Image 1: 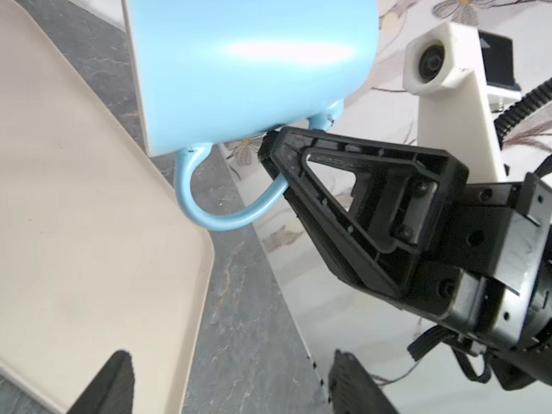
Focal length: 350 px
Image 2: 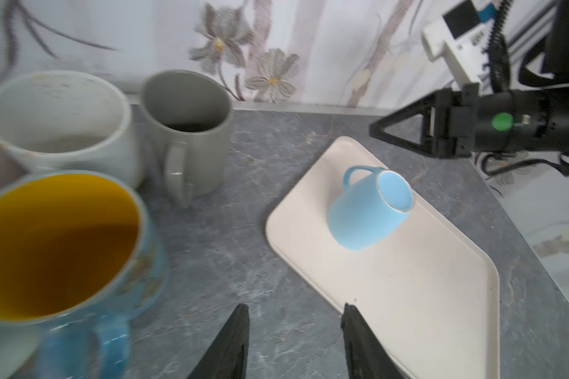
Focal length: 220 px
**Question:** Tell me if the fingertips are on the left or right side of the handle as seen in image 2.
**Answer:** Right.

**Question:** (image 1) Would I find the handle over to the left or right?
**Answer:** Left.

